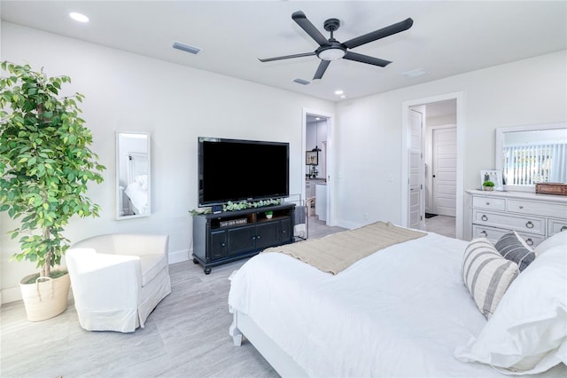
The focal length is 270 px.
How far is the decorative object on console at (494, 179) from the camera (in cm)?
363.3
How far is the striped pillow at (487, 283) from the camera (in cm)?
121.8
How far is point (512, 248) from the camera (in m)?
1.45
